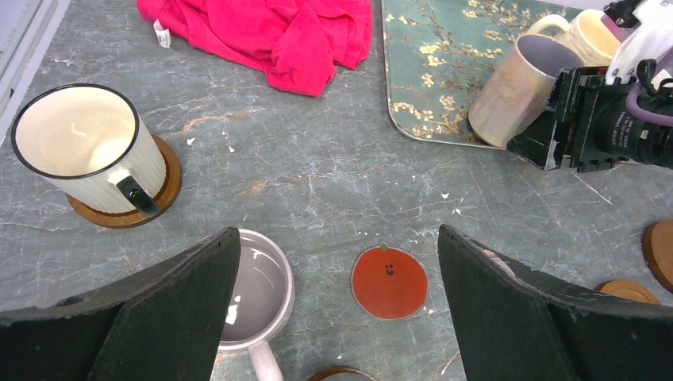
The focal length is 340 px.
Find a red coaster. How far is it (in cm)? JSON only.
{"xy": [389, 281], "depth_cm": 37.9}
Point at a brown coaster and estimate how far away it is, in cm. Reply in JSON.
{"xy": [655, 241], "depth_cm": 45.6}
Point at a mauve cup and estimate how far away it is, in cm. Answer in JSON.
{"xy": [510, 102], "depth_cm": 39.3}
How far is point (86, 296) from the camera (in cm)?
7.9
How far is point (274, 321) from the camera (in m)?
0.259
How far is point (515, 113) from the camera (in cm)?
39.5
